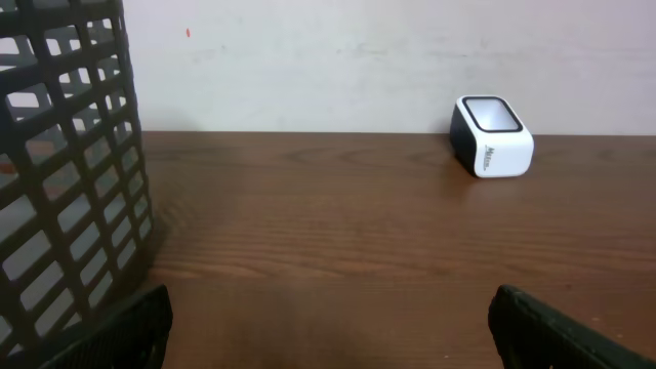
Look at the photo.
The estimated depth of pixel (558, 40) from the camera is 54.3 centimeters.
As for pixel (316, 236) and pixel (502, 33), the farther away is pixel (502, 33).
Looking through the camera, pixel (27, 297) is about 17.2 centimeters away.
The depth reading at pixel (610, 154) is 56.4 centimeters.
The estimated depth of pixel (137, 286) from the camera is 30.1 centimeters.
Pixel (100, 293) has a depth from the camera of 23.9 centimeters.
